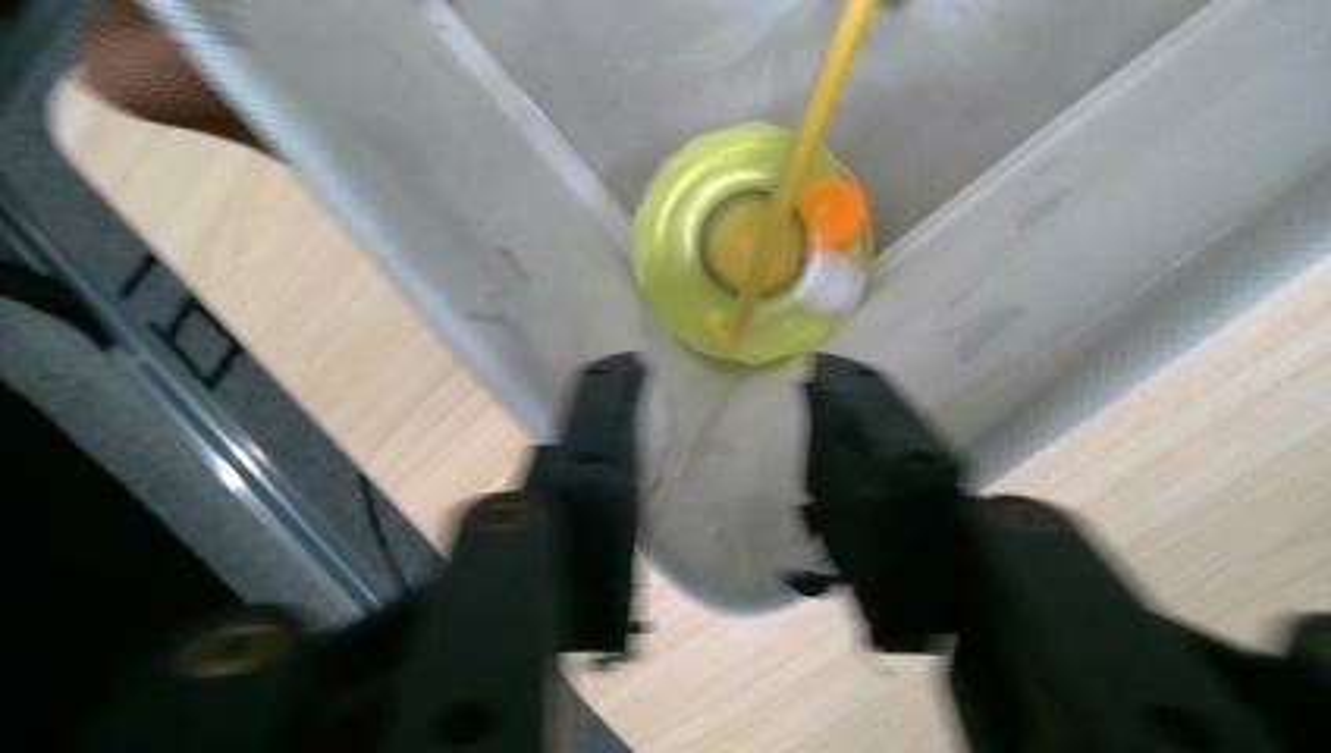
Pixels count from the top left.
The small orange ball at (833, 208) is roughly 2.2 centimetres across.
